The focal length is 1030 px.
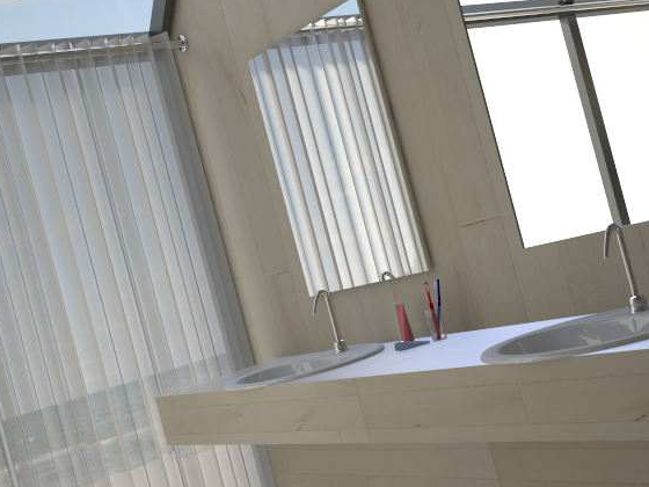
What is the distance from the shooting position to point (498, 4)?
2732mm

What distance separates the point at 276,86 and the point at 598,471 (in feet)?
5.63

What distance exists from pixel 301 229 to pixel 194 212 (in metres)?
0.52

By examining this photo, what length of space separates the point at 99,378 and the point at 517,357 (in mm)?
1903

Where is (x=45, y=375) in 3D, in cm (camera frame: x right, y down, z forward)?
(-95, 45, 351)

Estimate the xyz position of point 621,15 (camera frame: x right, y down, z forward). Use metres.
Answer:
(0.71, -0.54, 2.44)

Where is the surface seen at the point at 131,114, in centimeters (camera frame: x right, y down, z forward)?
(-73, -49, 388)

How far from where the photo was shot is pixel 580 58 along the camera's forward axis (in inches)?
101

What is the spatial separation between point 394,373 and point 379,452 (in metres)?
0.87

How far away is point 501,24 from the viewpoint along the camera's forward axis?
108 inches

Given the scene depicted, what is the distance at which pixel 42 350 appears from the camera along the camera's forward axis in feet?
11.5

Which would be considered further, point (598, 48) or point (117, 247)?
point (117, 247)

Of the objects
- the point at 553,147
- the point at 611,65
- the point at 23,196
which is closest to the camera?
the point at 611,65

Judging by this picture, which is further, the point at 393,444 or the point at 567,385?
the point at 393,444

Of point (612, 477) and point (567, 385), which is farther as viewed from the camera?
point (612, 477)

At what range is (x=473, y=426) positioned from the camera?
234 centimetres

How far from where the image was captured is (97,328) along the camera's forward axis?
366 cm

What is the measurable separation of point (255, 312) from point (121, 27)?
10.8 meters

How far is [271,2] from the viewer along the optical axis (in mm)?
3529

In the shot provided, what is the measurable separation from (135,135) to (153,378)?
92 centimetres

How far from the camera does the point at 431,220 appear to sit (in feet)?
10.2

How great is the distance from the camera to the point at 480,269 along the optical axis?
2.98 metres

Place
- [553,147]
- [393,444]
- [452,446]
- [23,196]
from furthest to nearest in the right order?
[23,196] > [393,444] > [452,446] > [553,147]
